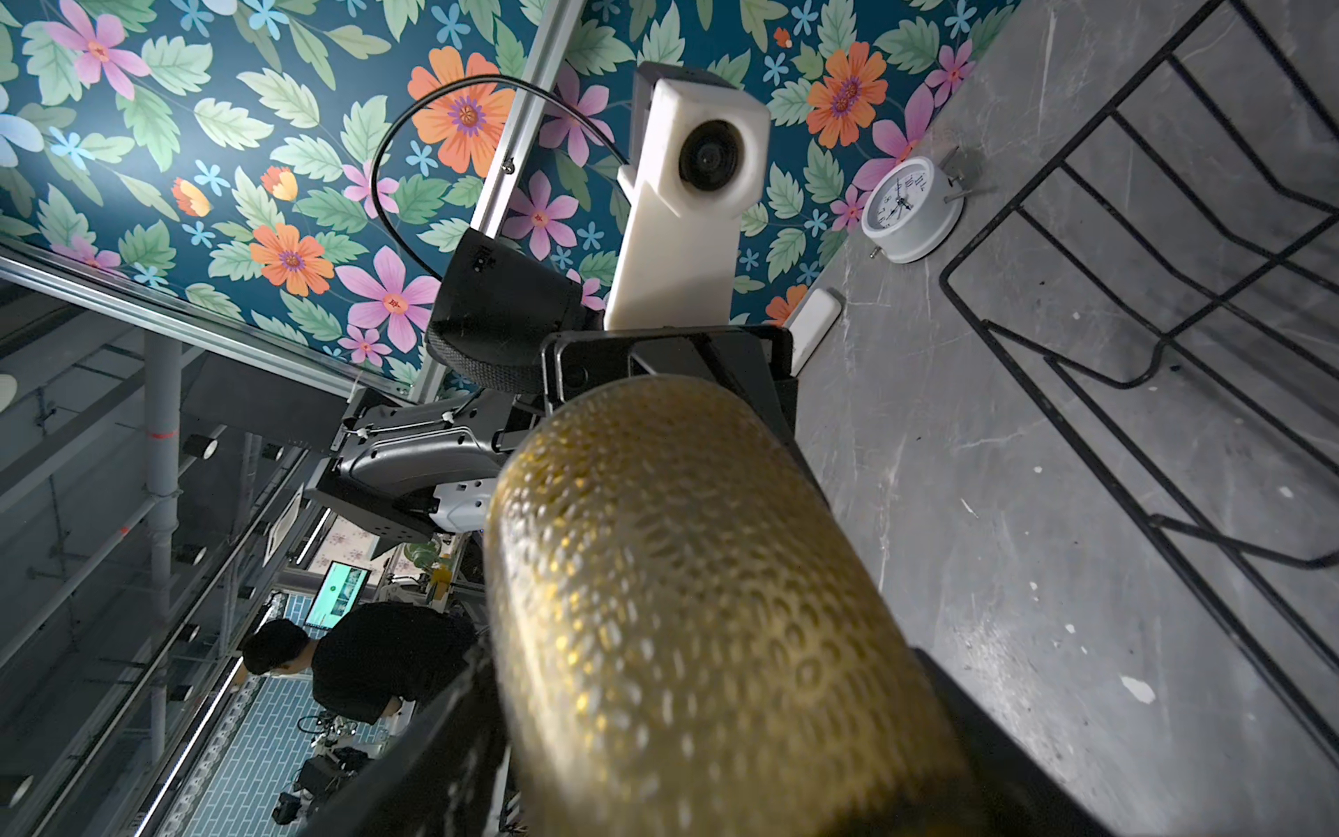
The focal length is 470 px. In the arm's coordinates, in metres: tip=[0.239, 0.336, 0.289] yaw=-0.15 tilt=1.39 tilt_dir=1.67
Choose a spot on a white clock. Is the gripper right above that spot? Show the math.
White clock: pixel (913, 210)
Where the gripper would land: (1204, 793)
Offset right in the image ≈ 0.050 m (measured in the arm's xy plane; from this camera angle, the point appears left of the landing spot)
Offset up in the image ≈ 0.394 m
Image right, in the arm's axes = (cos(yaw), sin(yaw)) = (cos(-0.15), sin(-0.15)) = (0.989, -0.149)
Image up, in the arm's axes = (-sin(yaw), cos(yaw)) = (0.149, 0.989)
Move = offset right * image right + offset up * image up = 0.050 * (0.989, -0.149) + 0.394 * (0.149, 0.989) = (0.108, 0.382) m
New position = tip + move = (0.239, 0.336) + (0.108, 0.382) = (0.347, 0.718) m
Distance to move = sqrt(0.108^2 + 0.382^2) = 0.397 m
Lined up (within 0.02 m)? 0.397 >= 0.02, so no
